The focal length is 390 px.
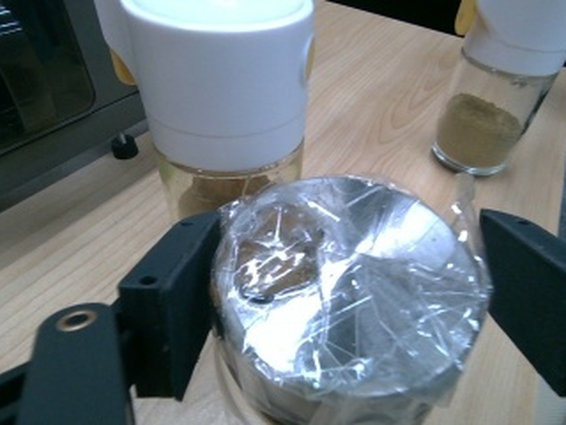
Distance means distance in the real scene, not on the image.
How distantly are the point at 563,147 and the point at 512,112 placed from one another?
127 mm

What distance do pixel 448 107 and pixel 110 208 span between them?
23.8 centimetres

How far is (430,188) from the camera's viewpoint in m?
0.269

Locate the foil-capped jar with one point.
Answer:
(349, 293)

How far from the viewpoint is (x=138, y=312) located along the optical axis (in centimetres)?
6.9

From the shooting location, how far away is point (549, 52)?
0.212 metres

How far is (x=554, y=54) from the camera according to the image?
0.212 metres

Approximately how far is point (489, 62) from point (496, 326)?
0.517ft

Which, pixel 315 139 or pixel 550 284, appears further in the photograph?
pixel 315 139

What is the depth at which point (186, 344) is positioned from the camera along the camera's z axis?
78 mm

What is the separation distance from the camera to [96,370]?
0.184 ft

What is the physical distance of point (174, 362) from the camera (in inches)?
2.88

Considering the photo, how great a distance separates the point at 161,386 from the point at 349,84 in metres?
0.364

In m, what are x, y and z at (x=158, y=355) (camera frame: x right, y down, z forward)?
(-0.023, 0.026, 0.071)

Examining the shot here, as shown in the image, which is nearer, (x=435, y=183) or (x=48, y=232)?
(x=48, y=232)

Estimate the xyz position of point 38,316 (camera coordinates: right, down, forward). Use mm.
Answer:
(-114, 48, 186)

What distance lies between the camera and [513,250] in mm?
81

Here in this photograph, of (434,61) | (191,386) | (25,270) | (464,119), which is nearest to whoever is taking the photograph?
(191,386)
